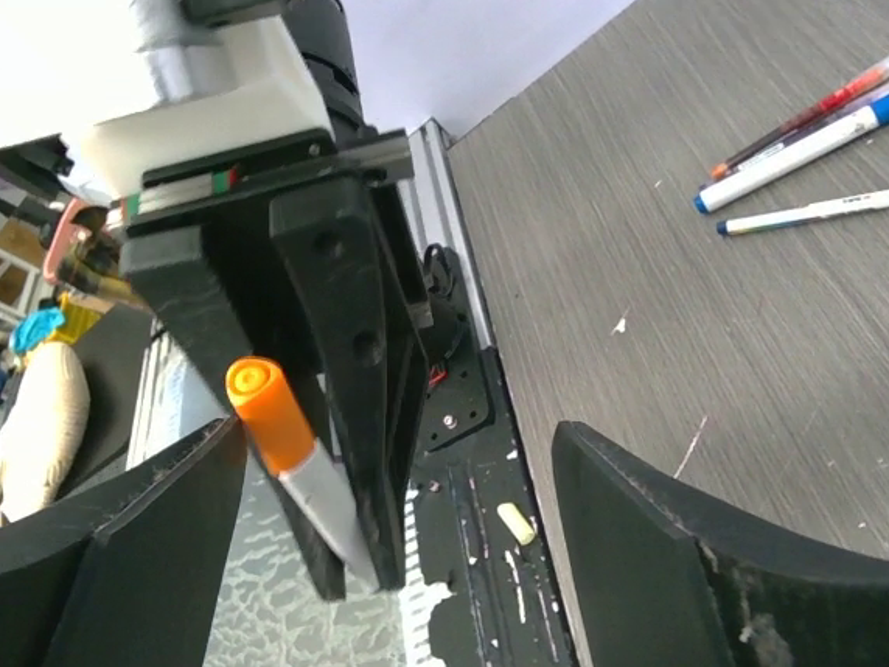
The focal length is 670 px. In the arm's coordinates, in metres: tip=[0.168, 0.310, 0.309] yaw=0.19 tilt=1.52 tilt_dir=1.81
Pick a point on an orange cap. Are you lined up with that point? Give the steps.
Orange cap: at (268, 409)
Going straight down, the gripper lands at: (771, 656)
Gap right in the image ≈ -0.016 m
Gap up in the image ≈ 0.002 m
Image right, in the arm's axes = (cos(yaw), sin(yaw)) = (cos(0.19), sin(0.19)) = (0.982, 0.189)
Image up, in the arm's axes = (-sin(yaw), cos(yaw)) = (-0.189, 0.982)
Move = gap right · image right + gap up · image up = -0.016 · (0.982, 0.189) + 0.002 · (-0.189, 0.982) = (-0.016, -0.001) m
New position = tip + move = (0.168, 0.310) + (-0.016, -0.001) = (0.152, 0.309) m
Distance to move = √((-0.016)² + (-0.001)²) = 0.016 m
Lined up (within 0.02 m)? 0.016 < 0.02, so yes
